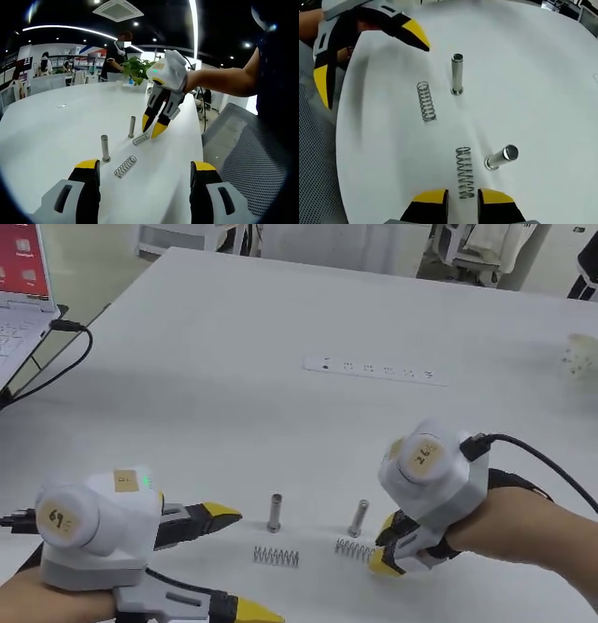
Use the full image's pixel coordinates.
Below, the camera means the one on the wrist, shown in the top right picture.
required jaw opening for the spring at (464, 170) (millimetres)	17
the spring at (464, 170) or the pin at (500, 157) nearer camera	pin
